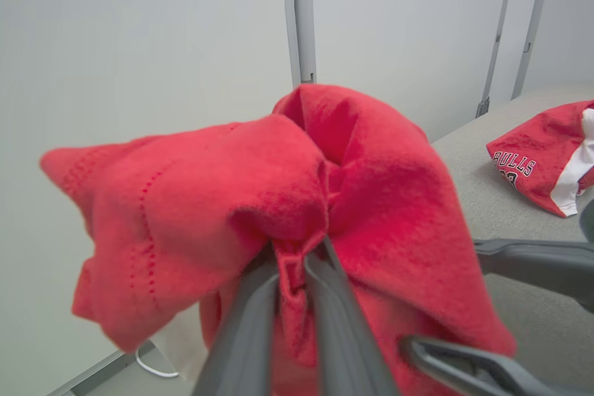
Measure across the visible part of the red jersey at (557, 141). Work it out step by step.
True size ≈ 15.2 cm
Edge pixels: (521, 193), (587, 100)
Apparent size = sqrt((587 - 521)^2 + (193 - 100)^2) = 114 px
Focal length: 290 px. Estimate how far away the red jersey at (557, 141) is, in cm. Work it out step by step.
Distance = focal length * true size / apparent size = 290 * 15.2 / 114 = 38.7 cm
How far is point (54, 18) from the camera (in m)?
0.367
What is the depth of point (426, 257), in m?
0.081
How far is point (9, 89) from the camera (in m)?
0.362
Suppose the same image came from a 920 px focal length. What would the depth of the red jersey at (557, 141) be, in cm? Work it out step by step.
Distance = focal length * true size / apparent size = 920 * 15.2 / 114 = 122.7 cm
